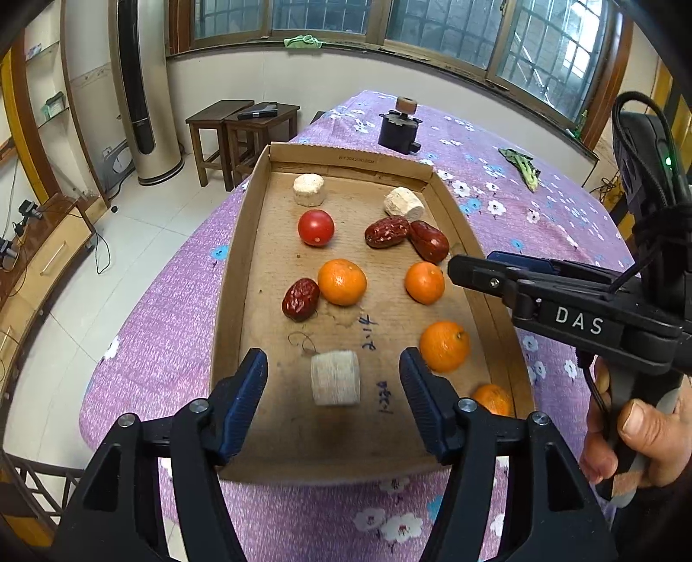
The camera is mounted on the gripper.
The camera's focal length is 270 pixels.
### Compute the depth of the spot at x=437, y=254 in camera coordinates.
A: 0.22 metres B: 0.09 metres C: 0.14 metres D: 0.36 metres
A: 0.22 metres

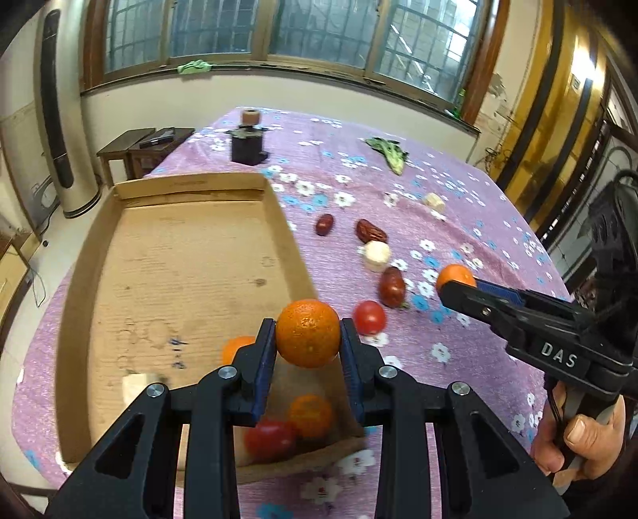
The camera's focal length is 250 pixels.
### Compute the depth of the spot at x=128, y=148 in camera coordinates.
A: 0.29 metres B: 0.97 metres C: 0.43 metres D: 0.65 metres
B: 0.97 metres

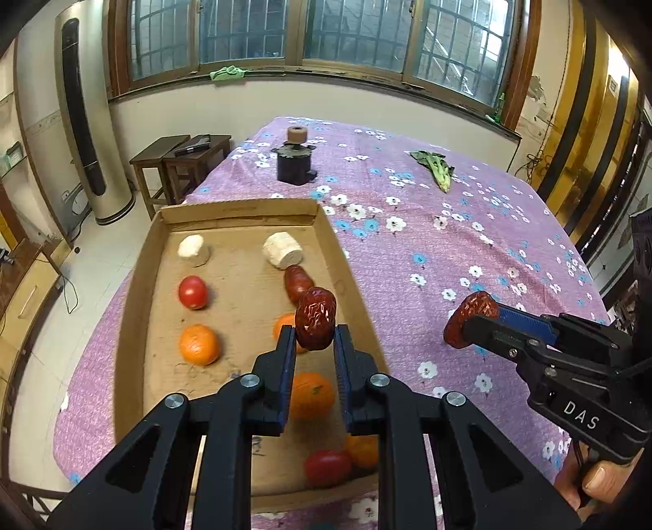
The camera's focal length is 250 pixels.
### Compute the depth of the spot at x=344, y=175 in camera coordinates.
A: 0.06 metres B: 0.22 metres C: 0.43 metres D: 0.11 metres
C: 0.43 metres

